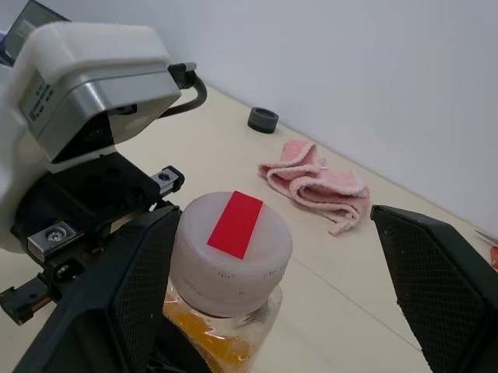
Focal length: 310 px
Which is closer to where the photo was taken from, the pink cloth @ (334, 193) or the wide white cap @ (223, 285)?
Pretty sure it's the wide white cap.
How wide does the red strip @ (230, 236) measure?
1.1 centimeters wide.
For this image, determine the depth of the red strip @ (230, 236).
It's about 9.8 centimeters away.
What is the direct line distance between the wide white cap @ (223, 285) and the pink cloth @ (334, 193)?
Somewhere around 39.4 centimeters.
